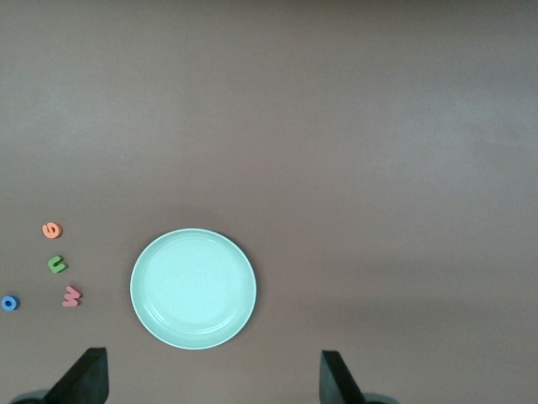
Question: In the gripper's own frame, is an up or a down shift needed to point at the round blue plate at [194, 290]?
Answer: down

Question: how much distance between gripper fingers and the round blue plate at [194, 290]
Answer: 43.4 centimetres

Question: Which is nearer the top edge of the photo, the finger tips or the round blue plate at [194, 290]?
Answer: the round blue plate at [194, 290]

